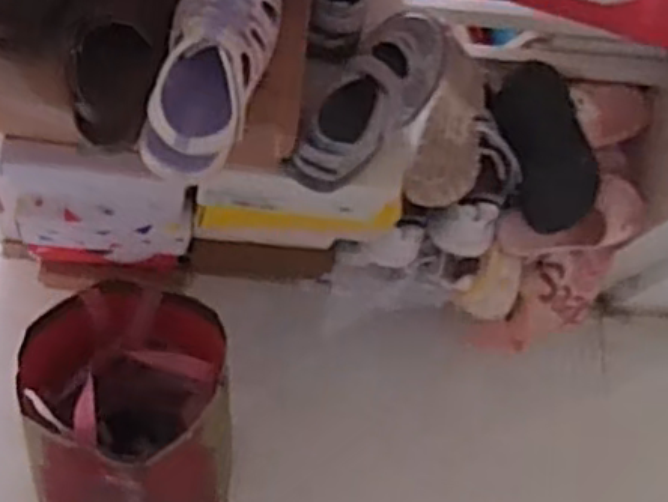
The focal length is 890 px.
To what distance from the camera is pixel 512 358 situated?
1.529 meters

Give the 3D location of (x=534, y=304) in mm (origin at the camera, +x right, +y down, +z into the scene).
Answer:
(274, 73, 1315)

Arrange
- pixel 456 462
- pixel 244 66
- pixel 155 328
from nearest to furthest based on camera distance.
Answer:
1. pixel 244 66
2. pixel 155 328
3. pixel 456 462

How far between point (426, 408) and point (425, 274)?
0.307m

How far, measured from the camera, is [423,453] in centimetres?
147.5

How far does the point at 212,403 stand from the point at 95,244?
24.5 cm

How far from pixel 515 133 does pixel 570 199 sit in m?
0.109

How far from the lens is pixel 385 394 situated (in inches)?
57.17

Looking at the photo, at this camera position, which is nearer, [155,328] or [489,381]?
[155,328]

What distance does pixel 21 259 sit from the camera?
1362mm

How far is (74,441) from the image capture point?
98.8cm

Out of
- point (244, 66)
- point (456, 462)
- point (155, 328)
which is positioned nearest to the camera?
point (244, 66)

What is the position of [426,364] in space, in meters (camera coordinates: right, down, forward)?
(0.141, 0.180, 1.469)

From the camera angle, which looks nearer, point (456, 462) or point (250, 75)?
point (250, 75)

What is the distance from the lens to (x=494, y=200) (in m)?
1.121

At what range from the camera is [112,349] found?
3.589 feet

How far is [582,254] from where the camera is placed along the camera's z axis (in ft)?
4.409

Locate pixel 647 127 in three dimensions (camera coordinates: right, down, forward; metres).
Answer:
(0.419, -0.171, 1.294)

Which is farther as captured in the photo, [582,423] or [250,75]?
[582,423]

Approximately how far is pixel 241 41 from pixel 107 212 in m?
0.384

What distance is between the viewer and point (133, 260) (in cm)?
114.9

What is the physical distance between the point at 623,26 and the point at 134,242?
60.0cm

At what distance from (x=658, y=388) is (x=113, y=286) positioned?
945 millimetres
